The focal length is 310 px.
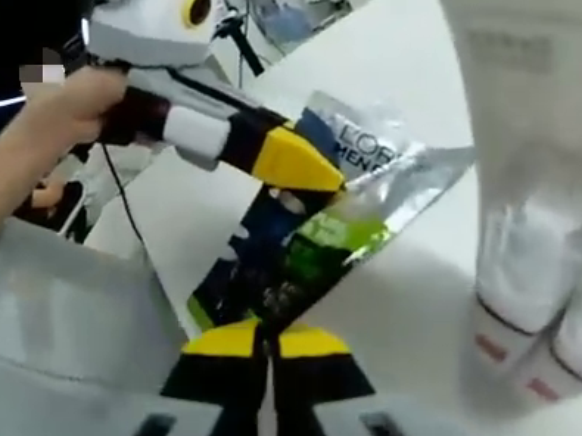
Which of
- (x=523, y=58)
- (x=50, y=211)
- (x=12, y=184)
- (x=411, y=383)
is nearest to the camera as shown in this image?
(x=523, y=58)

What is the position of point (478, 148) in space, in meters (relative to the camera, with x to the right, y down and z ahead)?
(0.060, -0.020, 0.084)

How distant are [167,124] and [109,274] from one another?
0.716ft

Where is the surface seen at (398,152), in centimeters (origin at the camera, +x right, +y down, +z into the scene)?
(5.8, -3.4, 15.6)

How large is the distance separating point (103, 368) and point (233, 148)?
212 millimetres

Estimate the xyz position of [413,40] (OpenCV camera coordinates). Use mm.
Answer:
(191, -262, 387)

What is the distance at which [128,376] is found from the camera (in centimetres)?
21.8

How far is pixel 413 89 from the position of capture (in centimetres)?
30.4

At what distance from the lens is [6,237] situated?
0.610ft

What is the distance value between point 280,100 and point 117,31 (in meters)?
0.32

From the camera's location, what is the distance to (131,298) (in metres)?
0.29

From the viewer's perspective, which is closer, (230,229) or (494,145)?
(494,145)

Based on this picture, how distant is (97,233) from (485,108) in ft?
2.45

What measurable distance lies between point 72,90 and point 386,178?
0.19 meters

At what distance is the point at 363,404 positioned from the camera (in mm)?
63

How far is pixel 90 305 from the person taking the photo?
23.3 centimetres

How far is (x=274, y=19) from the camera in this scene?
3.00 metres

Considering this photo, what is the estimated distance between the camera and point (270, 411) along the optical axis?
0.16 meters

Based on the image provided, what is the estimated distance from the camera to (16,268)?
181mm

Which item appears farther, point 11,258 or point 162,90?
point 11,258

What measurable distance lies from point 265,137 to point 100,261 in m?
0.24

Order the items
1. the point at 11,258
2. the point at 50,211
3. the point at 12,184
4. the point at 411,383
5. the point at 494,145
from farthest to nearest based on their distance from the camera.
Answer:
the point at 50,211, the point at 11,258, the point at 12,184, the point at 411,383, the point at 494,145
